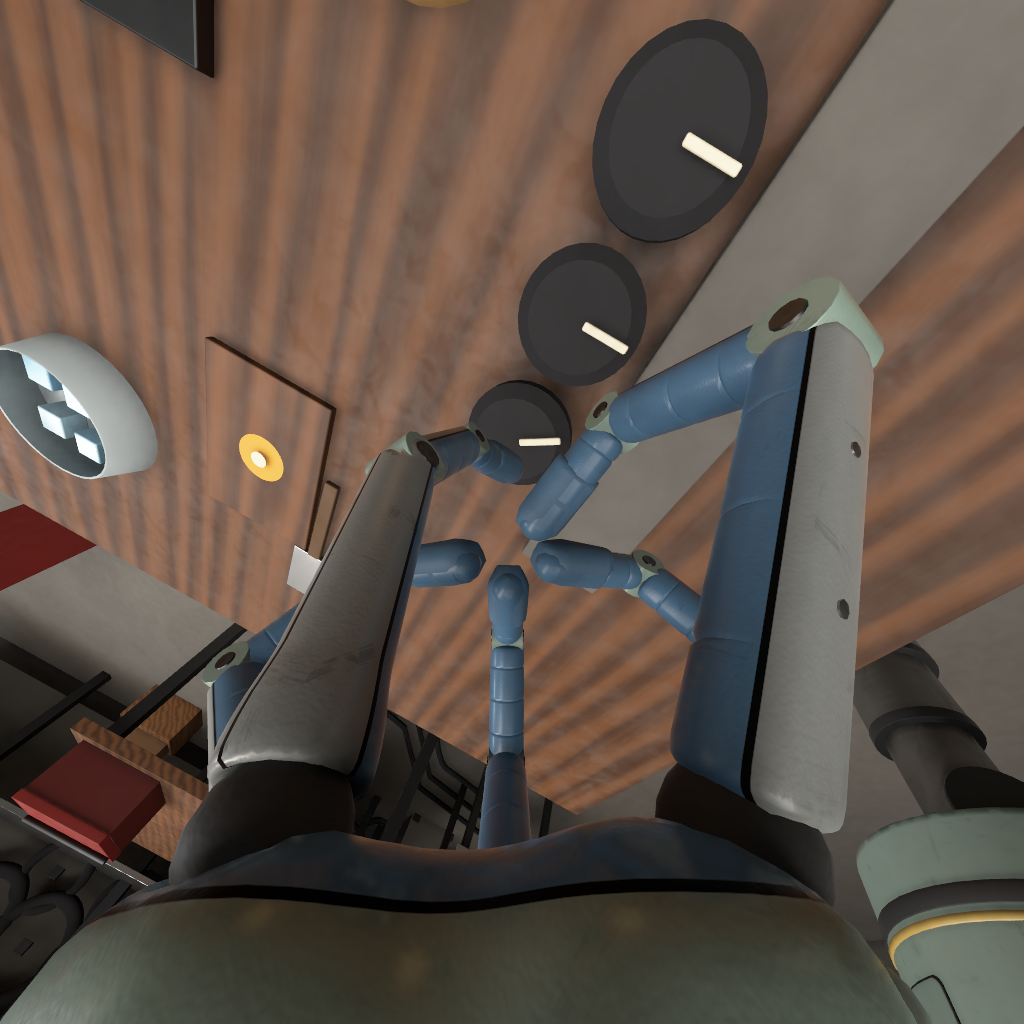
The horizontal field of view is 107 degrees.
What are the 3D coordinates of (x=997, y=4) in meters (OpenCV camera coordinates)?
(0.224, -0.234, 0.172)

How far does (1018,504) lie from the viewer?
0.280 metres

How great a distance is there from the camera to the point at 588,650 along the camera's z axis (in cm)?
47.3

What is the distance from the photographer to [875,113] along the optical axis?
0.197 m

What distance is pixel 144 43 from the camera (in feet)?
0.928

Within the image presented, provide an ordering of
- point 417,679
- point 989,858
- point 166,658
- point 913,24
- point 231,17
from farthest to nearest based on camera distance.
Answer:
1. point 166,658
2. point 417,679
3. point 989,858
4. point 231,17
5. point 913,24

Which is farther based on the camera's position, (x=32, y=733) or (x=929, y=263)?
(x=32, y=733)

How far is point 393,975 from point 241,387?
19.72 inches

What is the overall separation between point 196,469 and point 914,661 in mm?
1103

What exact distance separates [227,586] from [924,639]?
1.962 m

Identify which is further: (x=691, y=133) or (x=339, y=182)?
(x=339, y=182)

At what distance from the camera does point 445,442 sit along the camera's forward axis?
10.6 centimetres

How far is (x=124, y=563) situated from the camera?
2376 millimetres

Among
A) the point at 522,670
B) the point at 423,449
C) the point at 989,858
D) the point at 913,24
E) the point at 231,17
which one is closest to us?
the point at 423,449

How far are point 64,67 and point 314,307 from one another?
25.4cm

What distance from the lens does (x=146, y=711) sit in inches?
65.46

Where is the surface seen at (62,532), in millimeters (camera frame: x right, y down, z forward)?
(-2174, 99, 1808)

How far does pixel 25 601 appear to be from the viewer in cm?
311.3

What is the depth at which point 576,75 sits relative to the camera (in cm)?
23.2

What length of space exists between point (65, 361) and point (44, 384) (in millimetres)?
67

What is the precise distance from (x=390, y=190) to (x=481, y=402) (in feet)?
0.565

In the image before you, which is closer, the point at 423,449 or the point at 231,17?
the point at 423,449

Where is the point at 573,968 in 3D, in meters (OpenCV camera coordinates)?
(0.004, 0.026, 0.022)
